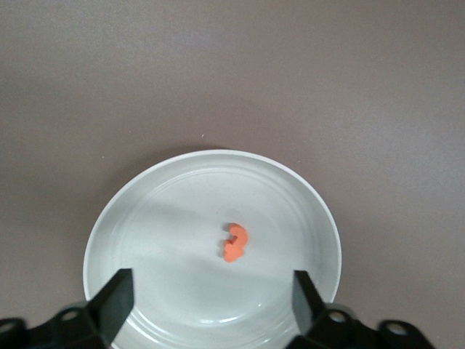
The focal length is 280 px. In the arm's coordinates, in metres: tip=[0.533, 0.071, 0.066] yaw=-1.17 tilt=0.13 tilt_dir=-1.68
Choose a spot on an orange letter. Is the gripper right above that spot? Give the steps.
Orange letter: pixel (235, 243)
Spot straight below the gripper: (210, 234)
Gap right in the image ≈ 0.020 m
Gap up in the image ≈ -0.006 m
Image right, in the arm's axes = (cos(yaw), sin(yaw)) = (cos(-1.17), sin(-1.17)) = (0.390, -0.921)
Image up, in the arm's axes = (-sin(yaw), cos(yaw)) = (0.921, 0.390)
Move = gap right × image right + gap up × image up = 0.020 × (0.390, -0.921) + (-0.006) × (0.921, 0.390) = (0.002, -0.021) m
New position = tip + move = (0.533, 0.071) + (0.002, -0.021) = (0.535, 0.050) m
Distance to move = √(0.002² + (-0.021)²) = 0.021 m
Lined up (within 0.02 m)? 0.021 ≥ 0.02, so no
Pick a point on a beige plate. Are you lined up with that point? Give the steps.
Beige plate: pixel (145, 211)
Spot straight below the gripper: (210, 234)
Gap right in the image ≈ -0.050 m
Gap up in the image ≈ 0.023 m
Image right, in the arm's axes = (cos(yaw), sin(yaw)) = (cos(-1.17), sin(-1.17)) = (0.390, -0.921)
Image up, in the arm's axes = (-sin(yaw), cos(yaw)) = (0.921, 0.390)
Move = gap right × image right + gap up × image up = -0.050 × (0.390, -0.921) + 0.023 × (0.921, 0.390) = (0.002, 0.055) m
New position = tip + move = (0.533, 0.071) + (0.002, 0.055) = (0.535, 0.126) m
Distance to move = √(0.002² + 0.055²) = 0.055 m
Lined up (within 0.02 m)? 0.055 ≥ 0.02, so no
